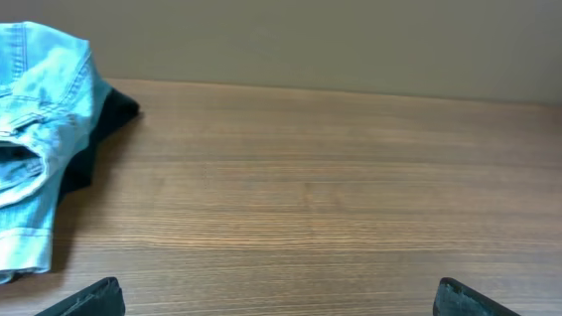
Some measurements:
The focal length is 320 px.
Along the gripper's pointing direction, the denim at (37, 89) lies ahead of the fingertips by 10.5 in.
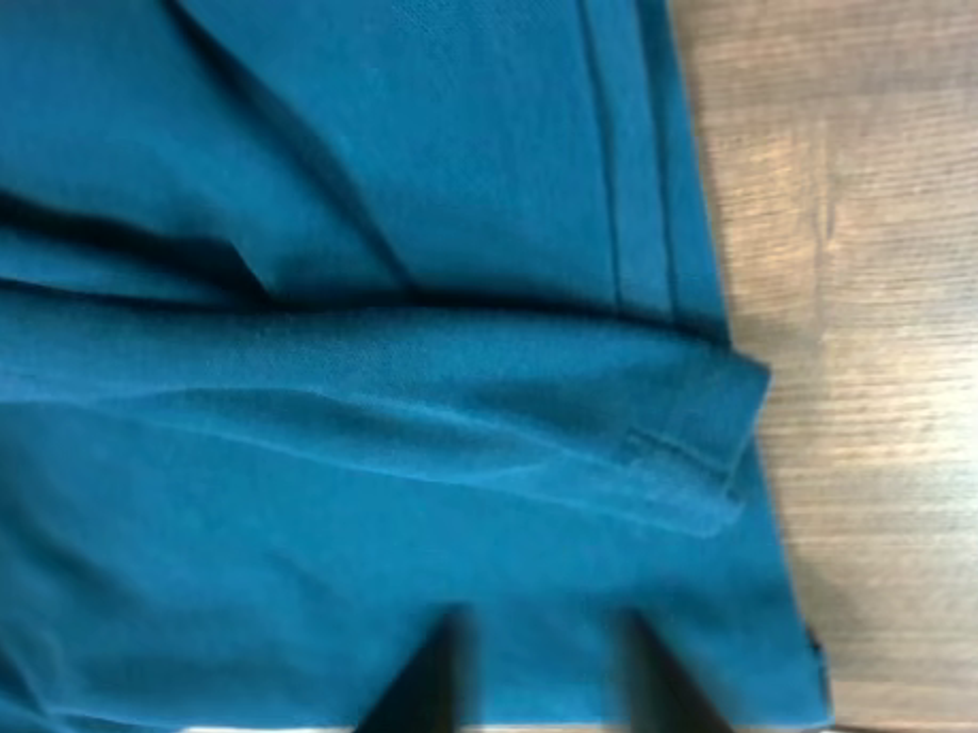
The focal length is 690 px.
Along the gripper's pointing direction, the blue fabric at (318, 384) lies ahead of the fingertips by 3.9 in.
